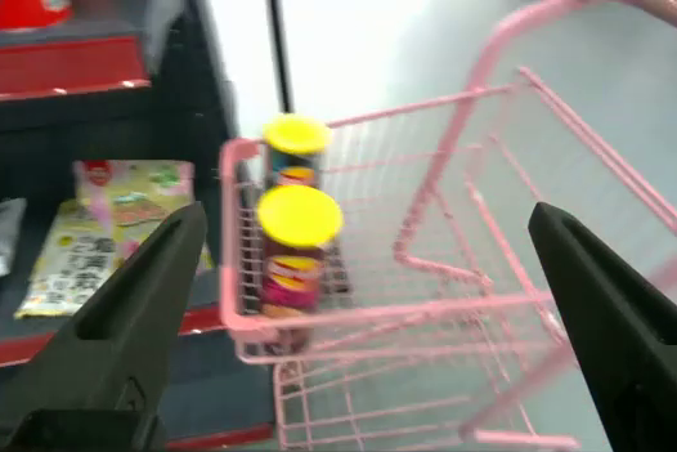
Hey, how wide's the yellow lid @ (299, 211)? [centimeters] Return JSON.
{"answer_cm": 7}
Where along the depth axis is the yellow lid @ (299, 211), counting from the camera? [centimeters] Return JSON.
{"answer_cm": 36}
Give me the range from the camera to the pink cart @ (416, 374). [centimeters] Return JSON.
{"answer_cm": 105}
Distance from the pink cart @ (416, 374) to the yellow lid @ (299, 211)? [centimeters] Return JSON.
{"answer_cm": 81}
